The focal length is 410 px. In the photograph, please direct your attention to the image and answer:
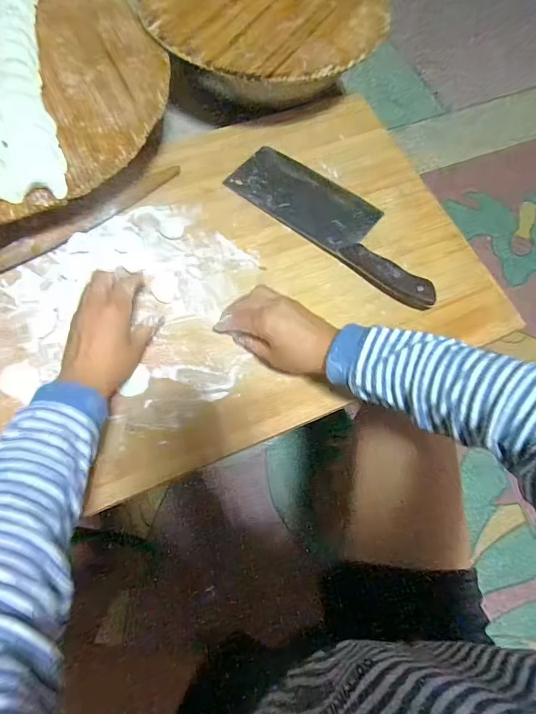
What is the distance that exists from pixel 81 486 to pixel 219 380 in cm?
18.3

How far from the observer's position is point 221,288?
0.504 meters

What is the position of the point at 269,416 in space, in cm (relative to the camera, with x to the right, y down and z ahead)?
(0.2, 6.6, 45.5)

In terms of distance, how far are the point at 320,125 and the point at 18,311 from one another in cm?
50.0

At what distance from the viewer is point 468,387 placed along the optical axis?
0.328 metres

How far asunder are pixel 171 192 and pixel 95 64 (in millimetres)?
177

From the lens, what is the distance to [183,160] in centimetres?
57.5

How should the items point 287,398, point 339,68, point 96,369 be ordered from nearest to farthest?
point 96,369
point 287,398
point 339,68

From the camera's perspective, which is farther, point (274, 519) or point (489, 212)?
point (489, 212)

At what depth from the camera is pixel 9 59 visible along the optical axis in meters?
0.504

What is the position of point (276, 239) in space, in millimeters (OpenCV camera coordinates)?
(12, -154, 532)

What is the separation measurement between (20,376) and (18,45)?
42.4 cm

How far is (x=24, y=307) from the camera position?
48.4 cm

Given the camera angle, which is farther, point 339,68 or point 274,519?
point 274,519

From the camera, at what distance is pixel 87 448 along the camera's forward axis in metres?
0.337

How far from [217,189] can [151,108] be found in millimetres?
121

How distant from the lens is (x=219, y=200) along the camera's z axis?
0.553m

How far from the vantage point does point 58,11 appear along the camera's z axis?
558 millimetres

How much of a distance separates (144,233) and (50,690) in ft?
1.514

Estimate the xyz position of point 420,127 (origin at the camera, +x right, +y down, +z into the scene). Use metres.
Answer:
(0.562, -0.849, 1.496)

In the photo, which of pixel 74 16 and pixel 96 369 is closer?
pixel 96 369

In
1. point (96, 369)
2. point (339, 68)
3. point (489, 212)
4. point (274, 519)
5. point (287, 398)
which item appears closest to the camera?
point (96, 369)

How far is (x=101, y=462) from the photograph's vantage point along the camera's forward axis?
1.371 feet
